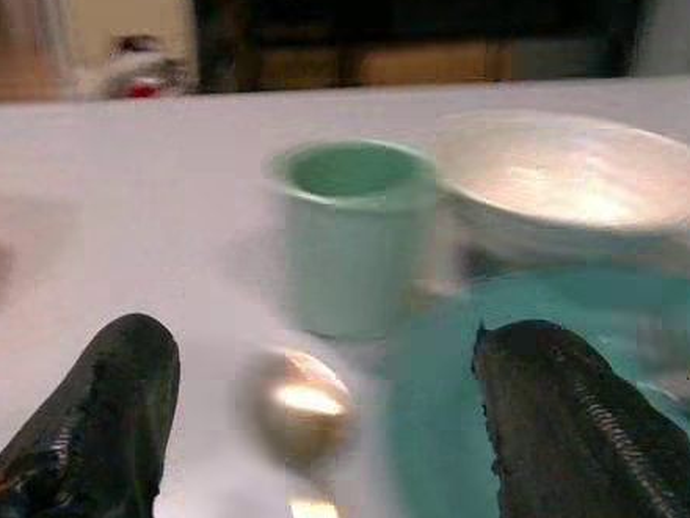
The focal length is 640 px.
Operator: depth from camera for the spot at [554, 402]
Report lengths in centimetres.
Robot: 8 cm.
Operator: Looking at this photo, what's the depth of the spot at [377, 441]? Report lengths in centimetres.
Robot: 26 cm, roughly.
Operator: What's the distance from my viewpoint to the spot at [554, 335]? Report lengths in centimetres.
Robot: I'd say 9 cm.
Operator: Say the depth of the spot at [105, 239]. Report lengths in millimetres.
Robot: About 403 mm.
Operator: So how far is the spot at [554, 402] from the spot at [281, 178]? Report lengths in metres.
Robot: ~0.26 m
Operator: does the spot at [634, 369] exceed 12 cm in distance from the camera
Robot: Yes.
